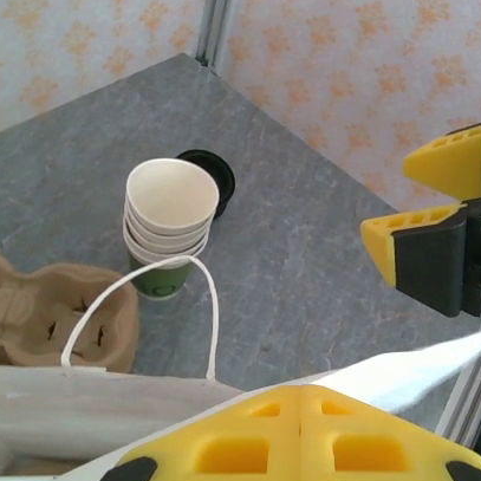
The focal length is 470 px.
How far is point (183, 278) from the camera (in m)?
0.54
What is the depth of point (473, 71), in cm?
65.6
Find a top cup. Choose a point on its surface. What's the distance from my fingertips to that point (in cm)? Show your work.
Where the fingertips would meet: pixel (299, 407), depth ≈ 9.4 cm
Top cup: pixel (171, 193), depth ≈ 45.2 cm
Ahead = object depth - fingertip depth = 45.2 - 9.4 = 35.8 cm
Right of the fingertips ≈ -11.9 cm
Down from the fingertips ≈ -7.5 cm
Total distance = √(ahead² + right² + down²) = √(35.8² + (-11.9)² + (-7.5)²) = 38.5 cm
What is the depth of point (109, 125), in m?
0.71
